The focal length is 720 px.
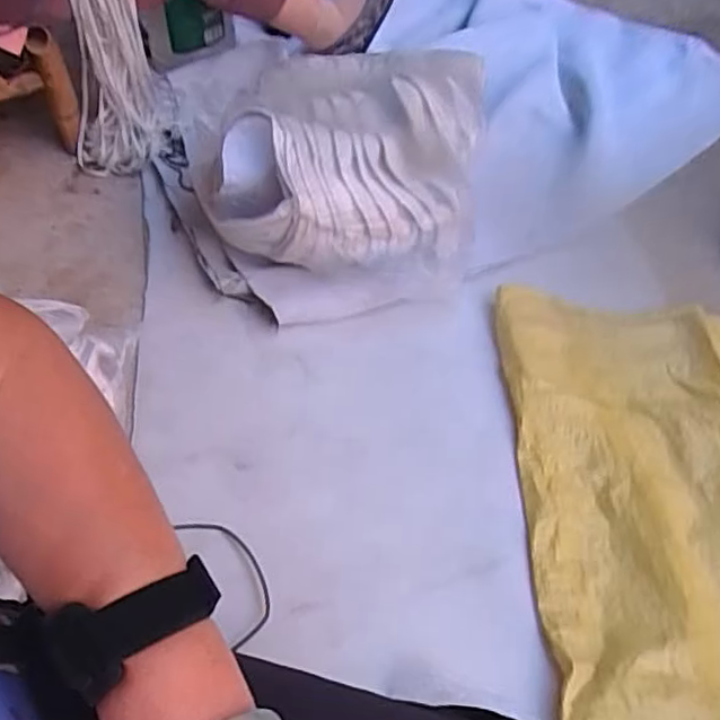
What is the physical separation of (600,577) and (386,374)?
1.176ft

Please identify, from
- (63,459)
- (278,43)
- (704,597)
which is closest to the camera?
(63,459)

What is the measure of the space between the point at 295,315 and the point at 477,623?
51.7 cm

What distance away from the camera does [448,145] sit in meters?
1.129

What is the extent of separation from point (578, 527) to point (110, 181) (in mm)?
933

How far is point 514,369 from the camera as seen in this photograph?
1.046 metres

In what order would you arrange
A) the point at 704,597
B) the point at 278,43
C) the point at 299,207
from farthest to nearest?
the point at 278,43 → the point at 299,207 → the point at 704,597

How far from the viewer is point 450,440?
963 mm

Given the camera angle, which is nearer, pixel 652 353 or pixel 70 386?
pixel 70 386

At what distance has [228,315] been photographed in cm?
107.8

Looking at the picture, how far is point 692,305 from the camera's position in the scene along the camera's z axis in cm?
114.1

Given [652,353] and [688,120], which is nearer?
[652,353]

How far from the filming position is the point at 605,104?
1487 mm

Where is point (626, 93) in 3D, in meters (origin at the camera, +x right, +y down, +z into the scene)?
(0.453, -0.467, 1.505)

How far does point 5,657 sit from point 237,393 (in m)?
0.707

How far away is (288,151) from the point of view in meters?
0.986

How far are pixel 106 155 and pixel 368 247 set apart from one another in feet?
1.769

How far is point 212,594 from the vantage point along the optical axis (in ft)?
0.920

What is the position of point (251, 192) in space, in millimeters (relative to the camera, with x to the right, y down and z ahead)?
(-159, -225, 1006)

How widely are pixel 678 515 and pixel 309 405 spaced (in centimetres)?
46.2

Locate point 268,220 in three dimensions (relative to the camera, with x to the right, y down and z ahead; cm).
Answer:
(-13.5, -18.5, 100.1)

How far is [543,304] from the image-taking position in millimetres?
1123

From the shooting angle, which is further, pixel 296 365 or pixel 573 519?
pixel 296 365
